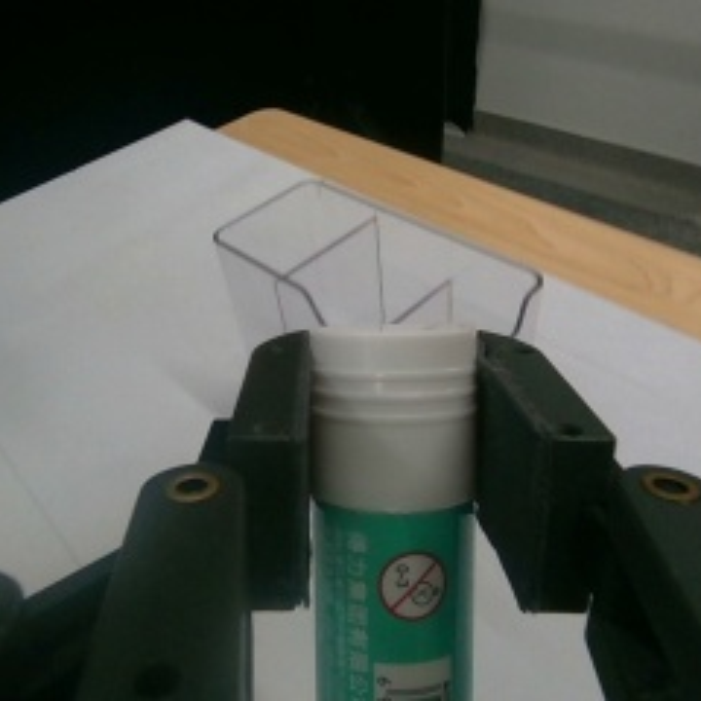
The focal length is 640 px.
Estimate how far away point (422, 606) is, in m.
0.089
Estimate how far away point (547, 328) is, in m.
0.355
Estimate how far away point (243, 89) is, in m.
1.267
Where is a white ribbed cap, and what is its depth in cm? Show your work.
Position in the image: (392, 401)
Opposite edges: (392, 328), (392, 509)
Apparent size = 509 − 328 = 181 px
Actual size ≈ 2.5 cm
Depth = focal length × actual size / apparent size = 640 × 2.5 / 181 = 8.8 cm
